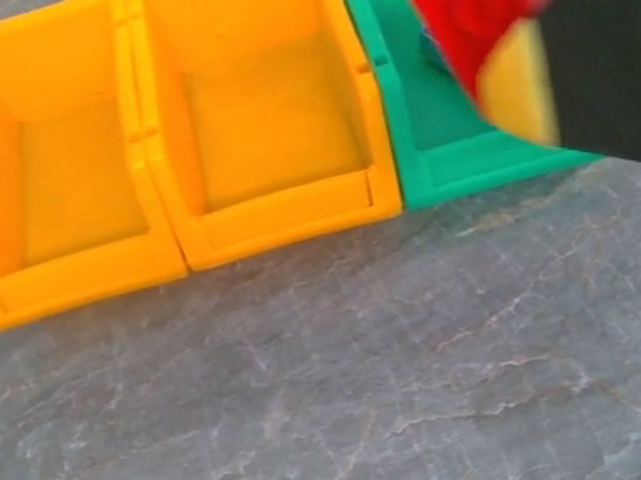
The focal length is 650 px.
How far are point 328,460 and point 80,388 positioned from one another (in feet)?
0.488

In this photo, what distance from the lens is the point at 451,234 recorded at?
1.221ft

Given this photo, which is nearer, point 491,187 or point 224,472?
point 224,472

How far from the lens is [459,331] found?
1.128 ft

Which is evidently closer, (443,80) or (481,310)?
(481,310)

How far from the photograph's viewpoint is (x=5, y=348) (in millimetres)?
381

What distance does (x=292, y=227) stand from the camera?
0.350m

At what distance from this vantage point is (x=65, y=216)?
41.6cm

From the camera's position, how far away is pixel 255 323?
1.194 feet

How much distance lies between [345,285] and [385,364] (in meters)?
0.052

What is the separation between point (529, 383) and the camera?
12.80 inches

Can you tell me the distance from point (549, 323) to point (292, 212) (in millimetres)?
146

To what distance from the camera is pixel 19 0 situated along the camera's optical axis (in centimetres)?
53.6

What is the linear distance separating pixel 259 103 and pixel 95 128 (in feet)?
0.376

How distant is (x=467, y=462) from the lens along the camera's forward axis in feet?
1.021

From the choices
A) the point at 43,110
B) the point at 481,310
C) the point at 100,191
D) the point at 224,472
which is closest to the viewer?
the point at 224,472

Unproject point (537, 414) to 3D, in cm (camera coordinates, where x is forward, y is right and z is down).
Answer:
(31.7, 10.7, 8.6)

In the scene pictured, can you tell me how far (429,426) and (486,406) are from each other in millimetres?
30

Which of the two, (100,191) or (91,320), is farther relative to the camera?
(100,191)

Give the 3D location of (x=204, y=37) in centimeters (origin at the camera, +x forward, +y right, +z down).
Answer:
(43.8, -7.7, -13.3)

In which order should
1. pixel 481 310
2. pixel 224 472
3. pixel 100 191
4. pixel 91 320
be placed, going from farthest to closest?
pixel 100 191, pixel 91 320, pixel 481 310, pixel 224 472

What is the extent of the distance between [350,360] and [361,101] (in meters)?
0.134

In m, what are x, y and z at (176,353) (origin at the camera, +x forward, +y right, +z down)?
(0.363, -0.081, 0.064)
